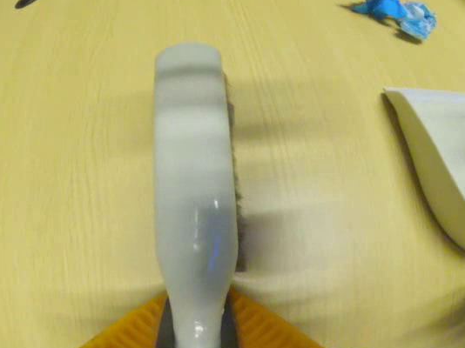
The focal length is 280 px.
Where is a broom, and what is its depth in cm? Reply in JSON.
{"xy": [194, 174], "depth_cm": 12.6}
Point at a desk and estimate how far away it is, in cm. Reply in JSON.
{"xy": [29, 157], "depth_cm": 19.8}
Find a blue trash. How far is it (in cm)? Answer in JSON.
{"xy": [389, 7], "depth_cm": 17.5}
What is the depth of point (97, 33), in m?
0.23
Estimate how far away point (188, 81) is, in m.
0.14
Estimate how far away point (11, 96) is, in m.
0.22
